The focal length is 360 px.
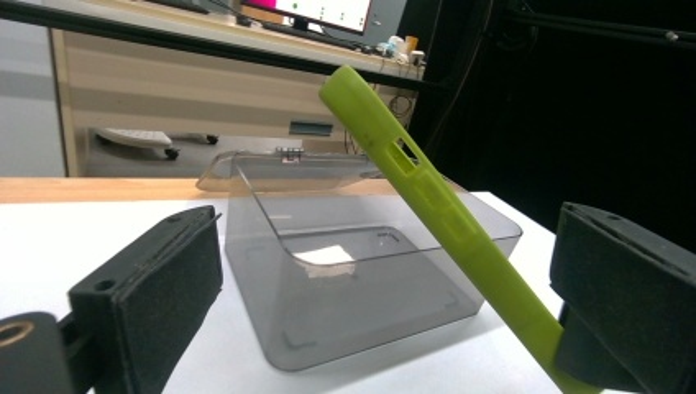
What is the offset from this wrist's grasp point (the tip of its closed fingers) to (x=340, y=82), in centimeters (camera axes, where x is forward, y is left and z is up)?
(-0.1, 1.3, 4.2)

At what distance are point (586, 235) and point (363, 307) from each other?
7.17 inches

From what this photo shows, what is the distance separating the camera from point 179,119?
1369mm

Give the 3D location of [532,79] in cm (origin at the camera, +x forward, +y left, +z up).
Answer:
(140.0, -73.5, 46.2)

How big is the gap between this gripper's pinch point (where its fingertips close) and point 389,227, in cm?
36.1

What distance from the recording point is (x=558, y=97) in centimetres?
130.8

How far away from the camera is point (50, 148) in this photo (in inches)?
46.47

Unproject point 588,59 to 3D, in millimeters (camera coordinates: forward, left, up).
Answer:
(1205, -825, 466)

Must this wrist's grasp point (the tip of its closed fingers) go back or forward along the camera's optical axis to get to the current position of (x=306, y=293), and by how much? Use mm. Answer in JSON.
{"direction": "forward", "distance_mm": 101}

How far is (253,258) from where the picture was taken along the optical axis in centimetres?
26.2

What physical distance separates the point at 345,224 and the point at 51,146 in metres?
1.25

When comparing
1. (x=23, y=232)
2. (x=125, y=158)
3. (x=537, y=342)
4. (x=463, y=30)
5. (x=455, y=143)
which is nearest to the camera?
(x=537, y=342)

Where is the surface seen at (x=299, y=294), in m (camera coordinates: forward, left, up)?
(0.213, 0.029, -0.059)

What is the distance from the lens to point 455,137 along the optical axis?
1.56 metres

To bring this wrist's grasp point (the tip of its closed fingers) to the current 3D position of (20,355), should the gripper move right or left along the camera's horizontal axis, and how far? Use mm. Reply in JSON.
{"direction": "left", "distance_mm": 55}

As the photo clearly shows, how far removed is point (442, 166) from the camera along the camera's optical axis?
1624mm

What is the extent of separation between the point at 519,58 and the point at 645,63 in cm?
44.7

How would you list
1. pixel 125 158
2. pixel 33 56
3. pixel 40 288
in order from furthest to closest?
pixel 125 158 → pixel 33 56 → pixel 40 288

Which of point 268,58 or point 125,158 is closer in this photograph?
point 268,58

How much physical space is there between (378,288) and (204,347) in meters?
0.13

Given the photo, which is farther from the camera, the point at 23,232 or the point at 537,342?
the point at 23,232

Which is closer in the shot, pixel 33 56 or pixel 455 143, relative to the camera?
pixel 33 56

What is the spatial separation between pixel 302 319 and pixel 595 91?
1.38 meters

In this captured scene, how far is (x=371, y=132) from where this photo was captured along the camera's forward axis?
11.1 cm

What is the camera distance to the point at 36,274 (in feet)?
0.88

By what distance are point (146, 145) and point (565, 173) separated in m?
1.90

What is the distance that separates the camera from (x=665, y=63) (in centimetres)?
102.3
